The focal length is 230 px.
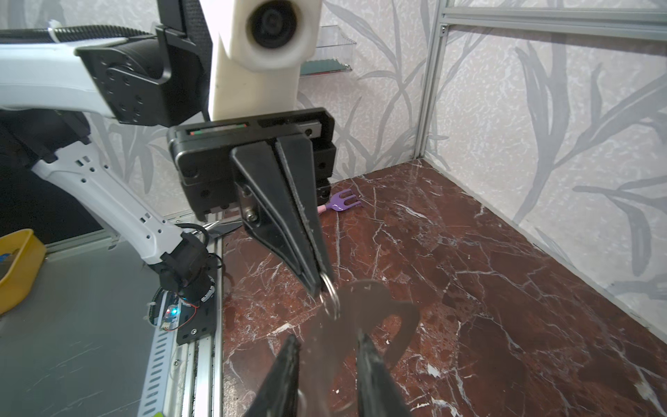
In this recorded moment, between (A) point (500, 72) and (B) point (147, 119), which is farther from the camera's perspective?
(A) point (500, 72)

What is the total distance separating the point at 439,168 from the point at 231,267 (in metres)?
0.709

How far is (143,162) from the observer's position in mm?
641

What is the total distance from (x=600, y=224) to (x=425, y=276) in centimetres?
34.0

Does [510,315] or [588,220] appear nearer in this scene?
[510,315]

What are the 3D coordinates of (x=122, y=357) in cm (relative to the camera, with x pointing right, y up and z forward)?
(-38.1, -26.0, 44.2)

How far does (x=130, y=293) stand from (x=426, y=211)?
0.759 meters

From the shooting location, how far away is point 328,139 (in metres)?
0.173

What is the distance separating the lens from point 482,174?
0.676m

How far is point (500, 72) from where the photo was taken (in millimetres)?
562

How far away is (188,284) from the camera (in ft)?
1.469

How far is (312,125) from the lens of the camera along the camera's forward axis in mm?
161

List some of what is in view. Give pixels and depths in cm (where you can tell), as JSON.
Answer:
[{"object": "purple toy fork", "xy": [341, 200], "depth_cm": 68.8}, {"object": "small wire ring", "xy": [329, 285]}]

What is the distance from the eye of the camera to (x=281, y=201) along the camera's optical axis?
120mm

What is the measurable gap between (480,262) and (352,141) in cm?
49.9

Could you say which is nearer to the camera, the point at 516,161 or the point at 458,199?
the point at 516,161

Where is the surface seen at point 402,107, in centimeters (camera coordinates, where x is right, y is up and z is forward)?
(25.9, 32.2, 78.6)

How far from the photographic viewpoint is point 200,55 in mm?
171
